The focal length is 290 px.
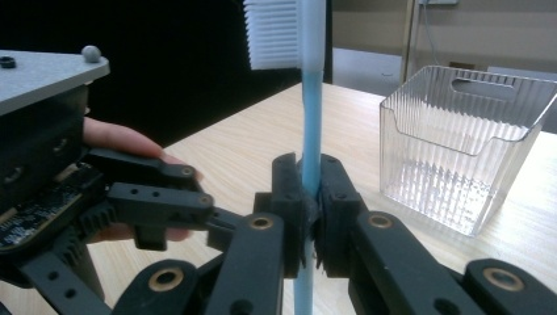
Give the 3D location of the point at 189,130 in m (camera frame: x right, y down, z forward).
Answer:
(-0.236, -0.071, 0.764)

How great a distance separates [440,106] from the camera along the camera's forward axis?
301mm

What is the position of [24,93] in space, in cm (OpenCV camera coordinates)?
(-7.8, -1.9, 8.7)

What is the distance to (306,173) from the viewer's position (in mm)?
85

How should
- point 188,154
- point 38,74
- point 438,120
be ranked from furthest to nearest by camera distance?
point 188,154 > point 438,120 > point 38,74

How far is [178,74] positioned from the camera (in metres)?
0.693

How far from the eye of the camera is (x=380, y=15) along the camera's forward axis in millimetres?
1556

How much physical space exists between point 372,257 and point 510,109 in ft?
0.916

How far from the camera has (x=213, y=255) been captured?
0.912ft

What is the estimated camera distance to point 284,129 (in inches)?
18.04

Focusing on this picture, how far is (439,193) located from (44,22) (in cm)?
67.5

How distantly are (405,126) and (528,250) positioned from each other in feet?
0.480

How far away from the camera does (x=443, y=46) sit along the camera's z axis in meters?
1.442

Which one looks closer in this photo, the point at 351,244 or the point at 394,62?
the point at 351,244

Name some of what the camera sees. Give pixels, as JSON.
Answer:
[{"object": "box", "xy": [461, 146]}]

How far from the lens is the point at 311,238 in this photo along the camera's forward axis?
0.084 meters

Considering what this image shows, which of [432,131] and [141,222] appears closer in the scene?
[141,222]

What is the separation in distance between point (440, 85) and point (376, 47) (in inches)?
60.92
